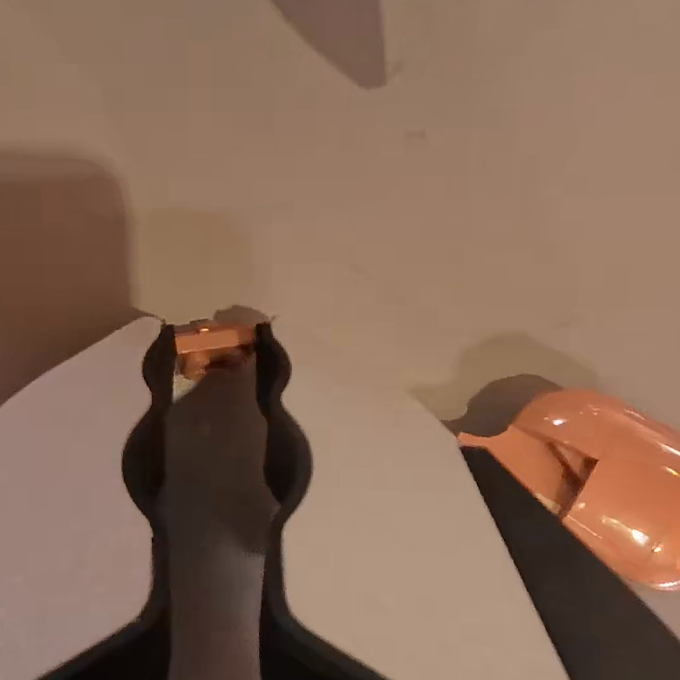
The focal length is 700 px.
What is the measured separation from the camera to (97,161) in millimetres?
148

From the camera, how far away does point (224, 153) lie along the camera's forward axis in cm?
15.6

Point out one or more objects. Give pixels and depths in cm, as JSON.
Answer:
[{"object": "rounded brown lego sub-assembly", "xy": [639, 493], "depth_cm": 14.6}]

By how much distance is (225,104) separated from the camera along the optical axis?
0.16 meters

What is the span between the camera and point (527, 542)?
85 mm

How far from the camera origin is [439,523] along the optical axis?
8.5 centimetres

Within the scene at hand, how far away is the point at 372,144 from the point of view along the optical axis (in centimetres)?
16.6
